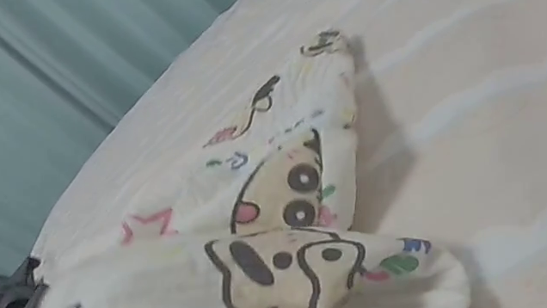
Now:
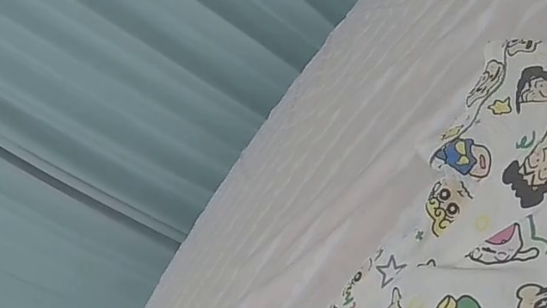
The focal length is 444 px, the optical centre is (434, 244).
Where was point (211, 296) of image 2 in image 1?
[87, 214]
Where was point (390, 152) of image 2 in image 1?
[212, 133]
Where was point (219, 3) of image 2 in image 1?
out of view
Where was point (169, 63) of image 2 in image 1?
out of view
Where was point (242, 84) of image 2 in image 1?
out of view
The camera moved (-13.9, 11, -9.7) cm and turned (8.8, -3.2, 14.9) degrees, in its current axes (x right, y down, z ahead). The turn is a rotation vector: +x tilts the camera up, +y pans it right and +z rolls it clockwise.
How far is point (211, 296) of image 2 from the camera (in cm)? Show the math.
In image 1: (87, 214)
Lens distortion: too large to triangulate
Depth by eye ≈ 78.9 cm
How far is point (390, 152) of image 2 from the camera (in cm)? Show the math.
In image 1: (212, 133)
Lens distortion: too large to triangulate
Depth by eye ≈ 47.8 cm
